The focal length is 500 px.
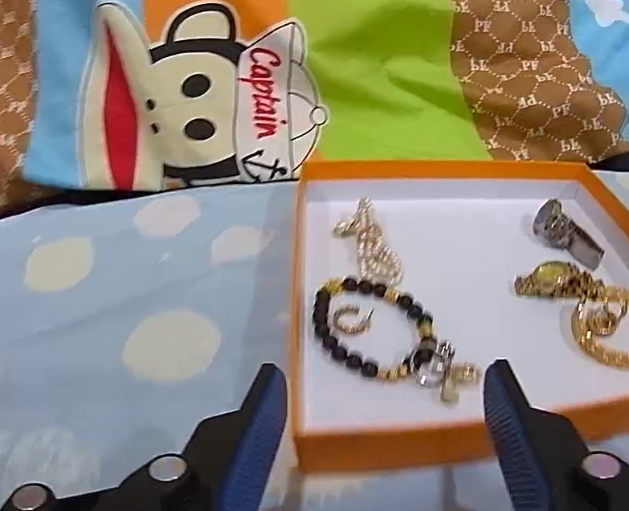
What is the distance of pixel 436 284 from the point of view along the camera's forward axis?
0.265 meters

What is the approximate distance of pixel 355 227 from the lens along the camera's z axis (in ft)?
0.982

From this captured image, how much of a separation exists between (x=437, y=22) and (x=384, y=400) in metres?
0.346

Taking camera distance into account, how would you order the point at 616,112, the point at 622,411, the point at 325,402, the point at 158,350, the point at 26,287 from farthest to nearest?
the point at 616,112
the point at 26,287
the point at 158,350
the point at 325,402
the point at 622,411

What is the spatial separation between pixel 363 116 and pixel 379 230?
176mm

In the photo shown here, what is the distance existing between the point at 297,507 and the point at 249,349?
85 mm

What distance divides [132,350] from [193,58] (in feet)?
0.831

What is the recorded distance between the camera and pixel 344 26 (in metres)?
0.396

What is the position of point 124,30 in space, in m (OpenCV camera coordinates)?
(-0.158, -0.177, 0.348)

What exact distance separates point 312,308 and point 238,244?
0.074 meters

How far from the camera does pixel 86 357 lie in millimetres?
229

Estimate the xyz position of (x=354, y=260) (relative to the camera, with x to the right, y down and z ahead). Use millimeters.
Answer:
(23, 3, 282)

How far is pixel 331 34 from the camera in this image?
398 mm

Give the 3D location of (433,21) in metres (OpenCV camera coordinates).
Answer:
(0.102, -0.212, 0.401)

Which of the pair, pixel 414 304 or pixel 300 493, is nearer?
pixel 300 493

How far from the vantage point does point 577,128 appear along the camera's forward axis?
391 mm

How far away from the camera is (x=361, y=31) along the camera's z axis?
399 millimetres

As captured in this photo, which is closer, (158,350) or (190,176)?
(158,350)

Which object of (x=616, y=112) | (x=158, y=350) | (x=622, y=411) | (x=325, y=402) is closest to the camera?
(x=622, y=411)

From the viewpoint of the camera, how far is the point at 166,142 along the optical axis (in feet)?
1.250

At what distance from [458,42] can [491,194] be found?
6.95 inches

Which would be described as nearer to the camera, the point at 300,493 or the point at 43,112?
the point at 300,493

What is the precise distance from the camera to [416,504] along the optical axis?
0.538 ft
